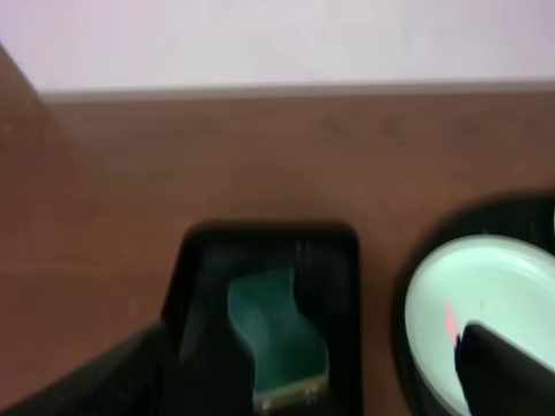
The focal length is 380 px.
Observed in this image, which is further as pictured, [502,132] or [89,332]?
[502,132]

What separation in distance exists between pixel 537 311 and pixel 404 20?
408 millimetres

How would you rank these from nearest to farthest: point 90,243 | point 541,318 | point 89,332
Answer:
point 541,318
point 89,332
point 90,243

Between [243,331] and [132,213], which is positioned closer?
[243,331]

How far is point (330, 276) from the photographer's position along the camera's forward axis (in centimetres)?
40.3

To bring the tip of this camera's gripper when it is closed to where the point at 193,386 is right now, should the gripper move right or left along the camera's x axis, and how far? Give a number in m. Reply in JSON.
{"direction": "left", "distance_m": 0.085}

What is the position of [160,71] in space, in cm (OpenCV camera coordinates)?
(-18.9, -22.3, 63.3)

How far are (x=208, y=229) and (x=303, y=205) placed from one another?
0.401 ft

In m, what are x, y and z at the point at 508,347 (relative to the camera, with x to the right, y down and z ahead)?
(0.047, 0.029, 0.072)

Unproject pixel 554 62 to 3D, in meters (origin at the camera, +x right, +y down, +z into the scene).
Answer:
(0.422, -0.222, 0.527)

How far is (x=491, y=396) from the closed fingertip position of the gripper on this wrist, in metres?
0.042

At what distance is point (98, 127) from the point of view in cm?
63.8

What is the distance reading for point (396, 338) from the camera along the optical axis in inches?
13.77

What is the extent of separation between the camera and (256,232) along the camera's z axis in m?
0.420

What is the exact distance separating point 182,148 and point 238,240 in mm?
215

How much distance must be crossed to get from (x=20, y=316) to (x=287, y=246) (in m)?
0.297

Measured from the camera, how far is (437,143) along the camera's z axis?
50.7cm

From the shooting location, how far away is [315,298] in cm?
38.9

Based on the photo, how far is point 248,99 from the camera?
633 mm

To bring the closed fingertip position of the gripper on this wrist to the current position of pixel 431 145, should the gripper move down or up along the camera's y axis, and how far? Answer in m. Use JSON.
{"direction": "up", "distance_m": 0.122}

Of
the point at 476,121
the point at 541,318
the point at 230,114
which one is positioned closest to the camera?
the point at 541,318

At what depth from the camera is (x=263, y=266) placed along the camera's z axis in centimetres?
42.4

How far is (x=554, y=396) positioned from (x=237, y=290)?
0.336 metres

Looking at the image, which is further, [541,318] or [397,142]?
[397,142]

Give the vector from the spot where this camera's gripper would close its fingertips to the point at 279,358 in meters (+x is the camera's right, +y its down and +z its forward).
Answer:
(-0.007, 0.098, 0.234)

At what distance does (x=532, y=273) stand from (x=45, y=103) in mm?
797

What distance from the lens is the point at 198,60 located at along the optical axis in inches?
23.76
